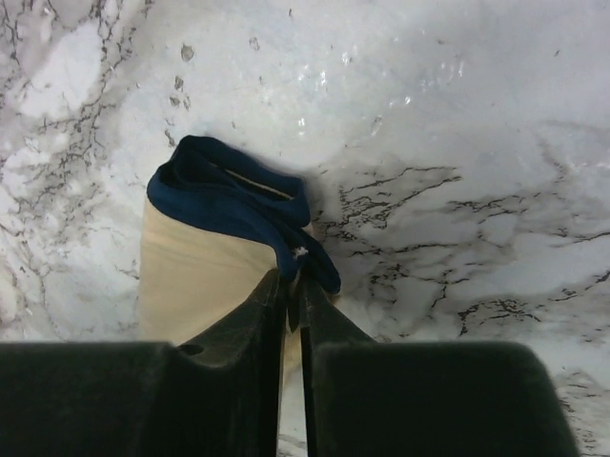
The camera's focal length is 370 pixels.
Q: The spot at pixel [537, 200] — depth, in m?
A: 0.105m
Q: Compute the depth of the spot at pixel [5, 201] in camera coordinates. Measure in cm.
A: 23.2cm
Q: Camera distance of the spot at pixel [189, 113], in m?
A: 0.143m
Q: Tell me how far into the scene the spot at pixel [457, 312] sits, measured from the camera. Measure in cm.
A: 13.0cm
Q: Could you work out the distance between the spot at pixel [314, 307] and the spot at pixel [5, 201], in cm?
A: 23.6cm
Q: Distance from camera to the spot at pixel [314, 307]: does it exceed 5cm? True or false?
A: true
